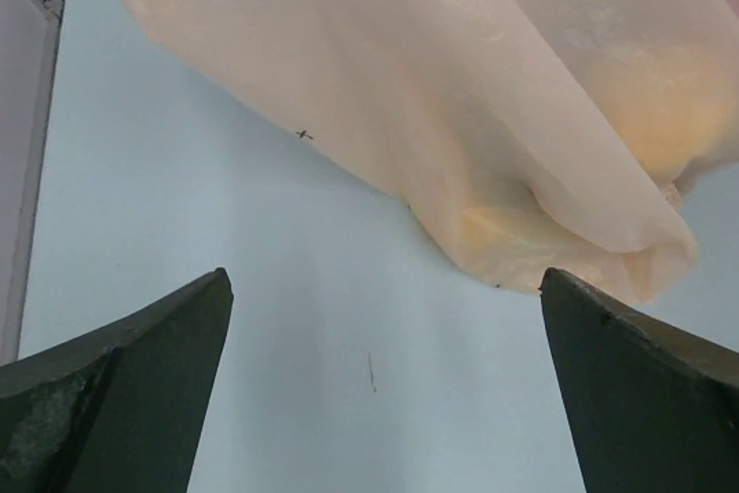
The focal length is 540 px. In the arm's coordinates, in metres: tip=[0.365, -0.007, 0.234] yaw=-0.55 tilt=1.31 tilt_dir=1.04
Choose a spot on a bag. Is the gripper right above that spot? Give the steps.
Bag: at (530, 58)
Where the gripper would land: (414, 376)
Gap right in the image ≈ 0.056 m
Gap up in the image ≈ 0.098 m
Image right, in the arm's axes = (cos(yaw), sin(yaw)) = (cos(-0.55), sin(-0.55)) = (0.853, -0.523)
Image up, in the arm's axes = (-sin(yaw), cos(yaw)) = (0.523, 0.853)
Move = gap right × image right + gap up × image up = 0.056 × (0.853, -0.523) + 0.098 × (0.523, 0.853) = (0.099, 0.054) m
Target = tip + move = (0.365, -0.007) + (0.099, 0.054) = (0.464, 0.047) m
Distance to move = √(0.099² + 0.054²) = 0.113 m
Lined up (within 0.02 m)? 0.113 ≥ 0.02, so no
